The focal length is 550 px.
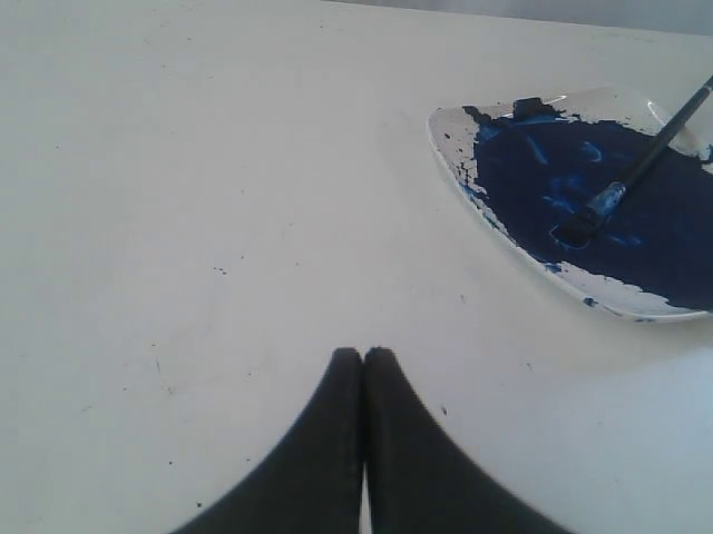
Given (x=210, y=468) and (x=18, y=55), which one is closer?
(x=210, y=468)

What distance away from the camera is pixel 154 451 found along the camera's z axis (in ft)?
0.78

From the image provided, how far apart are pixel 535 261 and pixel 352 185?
139 millimetres

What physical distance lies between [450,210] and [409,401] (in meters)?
0.30

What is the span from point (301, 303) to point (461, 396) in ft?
0.32

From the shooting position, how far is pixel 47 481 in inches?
8.74

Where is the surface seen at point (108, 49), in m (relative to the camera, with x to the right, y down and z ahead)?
(-0.221, -0.173, 0.498)

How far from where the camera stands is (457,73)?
0.54 meters

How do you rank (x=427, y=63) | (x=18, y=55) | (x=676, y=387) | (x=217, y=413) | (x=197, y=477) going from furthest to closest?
(x=427, y=63), (x=18, y=55), (x=676, y=387), (x=217, y=413), (x=197, y=477)

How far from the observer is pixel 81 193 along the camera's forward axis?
354mm

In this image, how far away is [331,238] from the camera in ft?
1.14

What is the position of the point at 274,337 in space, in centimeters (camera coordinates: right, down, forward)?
(-4.2, 5.0, 28.7)

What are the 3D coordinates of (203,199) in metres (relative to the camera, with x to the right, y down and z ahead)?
(-0.100, -0.028, 0.362)

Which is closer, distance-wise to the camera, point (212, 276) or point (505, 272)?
point (212, 276)

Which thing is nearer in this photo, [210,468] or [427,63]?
[210,468]

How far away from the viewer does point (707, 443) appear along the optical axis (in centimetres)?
26.9

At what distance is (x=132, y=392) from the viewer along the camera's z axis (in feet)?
0.84

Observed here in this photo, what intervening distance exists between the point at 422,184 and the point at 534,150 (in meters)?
0.10

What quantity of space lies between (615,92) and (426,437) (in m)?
0.50

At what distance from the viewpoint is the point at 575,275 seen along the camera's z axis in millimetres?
336

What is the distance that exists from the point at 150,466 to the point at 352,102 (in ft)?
1.11

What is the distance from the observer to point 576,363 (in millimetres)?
297

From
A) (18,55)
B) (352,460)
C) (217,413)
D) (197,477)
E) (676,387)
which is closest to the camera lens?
(352,460)
